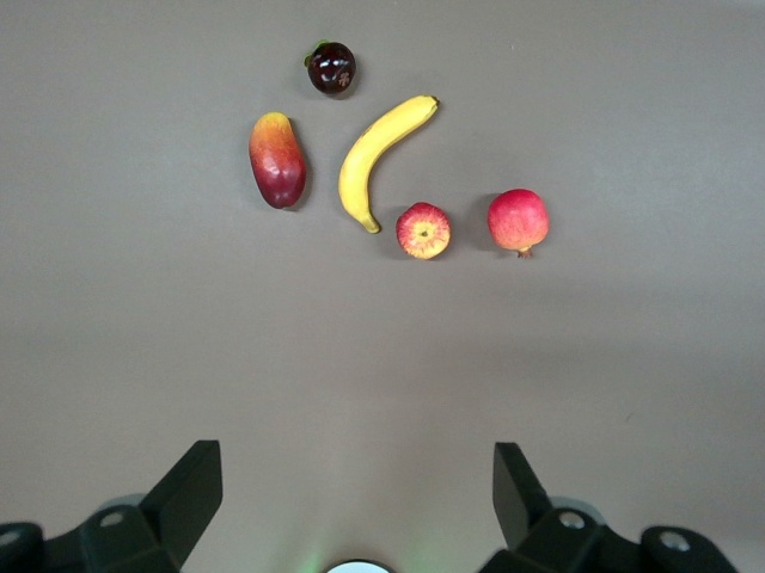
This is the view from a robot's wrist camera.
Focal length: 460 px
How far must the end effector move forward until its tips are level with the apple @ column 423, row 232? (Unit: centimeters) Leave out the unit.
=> 42.6
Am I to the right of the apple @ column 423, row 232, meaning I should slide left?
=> Nope.
